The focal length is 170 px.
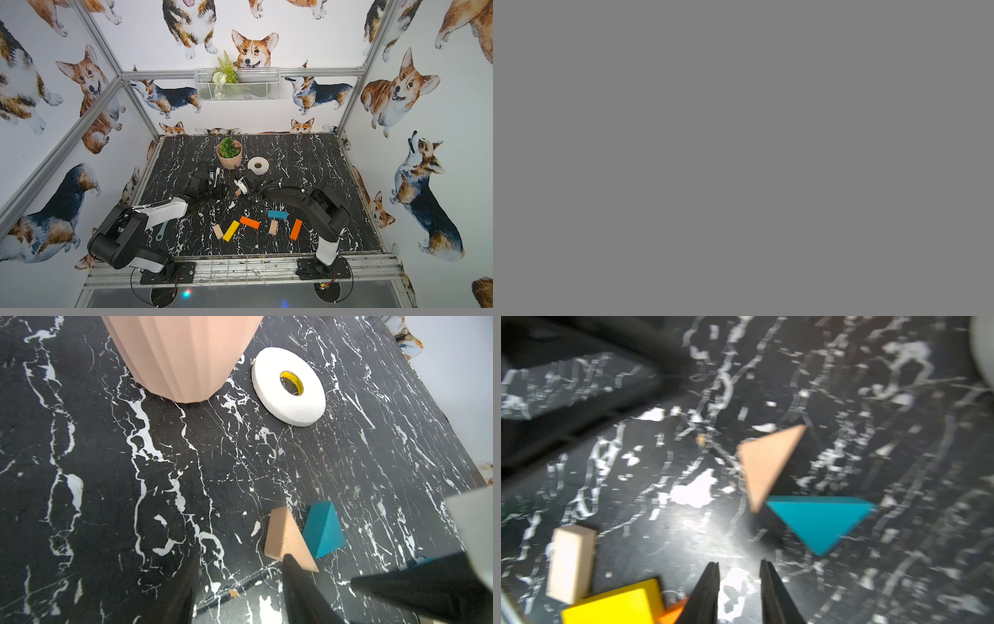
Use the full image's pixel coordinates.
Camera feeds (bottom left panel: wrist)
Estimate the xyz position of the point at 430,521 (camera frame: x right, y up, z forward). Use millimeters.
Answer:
(307, -85, 280)

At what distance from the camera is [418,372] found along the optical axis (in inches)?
20.03

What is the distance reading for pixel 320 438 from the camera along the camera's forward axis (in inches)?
9.70

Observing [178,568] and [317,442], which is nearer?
[178,568]

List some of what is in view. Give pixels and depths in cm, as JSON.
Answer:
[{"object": "plain-wood triangle", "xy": [286, 536], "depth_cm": 14.5}, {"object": "blue triangle", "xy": [324, 529], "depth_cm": 15.7}]

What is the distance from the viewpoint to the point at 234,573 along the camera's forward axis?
0.149 meters

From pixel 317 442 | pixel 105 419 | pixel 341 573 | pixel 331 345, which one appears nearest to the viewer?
pixel 105 419

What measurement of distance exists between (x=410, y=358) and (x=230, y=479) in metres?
0.699

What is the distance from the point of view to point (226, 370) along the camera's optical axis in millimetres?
158

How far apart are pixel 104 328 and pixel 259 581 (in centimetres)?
27.9

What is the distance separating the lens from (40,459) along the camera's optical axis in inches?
4.95

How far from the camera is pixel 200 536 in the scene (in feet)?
0.487

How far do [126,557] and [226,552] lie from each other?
0.076 meters

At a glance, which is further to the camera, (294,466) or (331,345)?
(331,345)

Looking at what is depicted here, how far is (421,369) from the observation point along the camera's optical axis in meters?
0.504

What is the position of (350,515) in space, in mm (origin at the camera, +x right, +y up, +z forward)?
(139, -60, 219)

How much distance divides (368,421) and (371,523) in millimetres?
175

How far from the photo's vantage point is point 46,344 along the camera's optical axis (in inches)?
6.00
